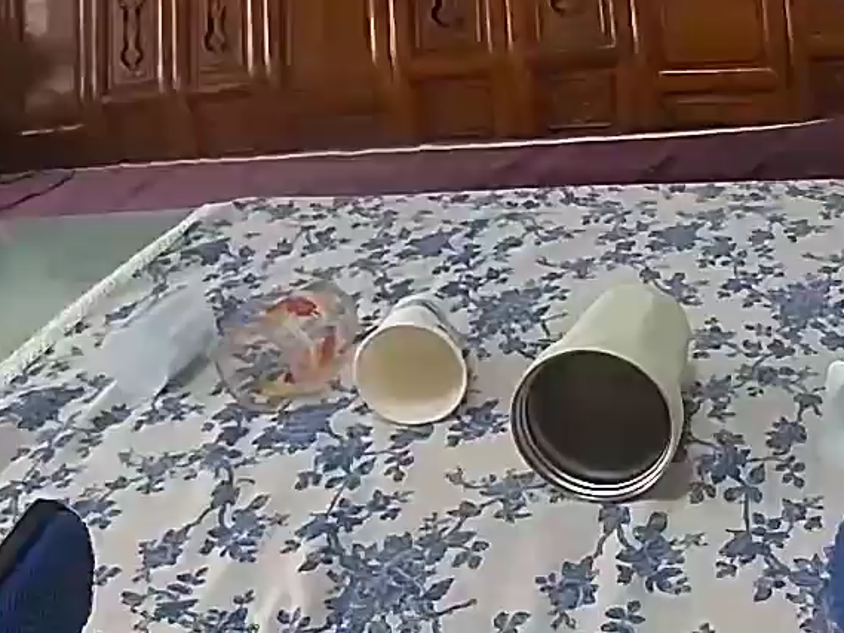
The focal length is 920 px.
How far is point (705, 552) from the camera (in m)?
0.43
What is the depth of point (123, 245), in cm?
100.2
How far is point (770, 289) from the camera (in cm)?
69.3
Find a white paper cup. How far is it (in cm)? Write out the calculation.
Pixel: (413, 366)
Edge pixels: (381, 320), (439, 418)
Size in the image = sqrt((439 - 381)**2 + (418 - 320)**2) = 114 px
True size ~ 7.5 cm
Distance = focal length * true size / size in the image = 920 * 7.5 / 114 = 60.5 cm
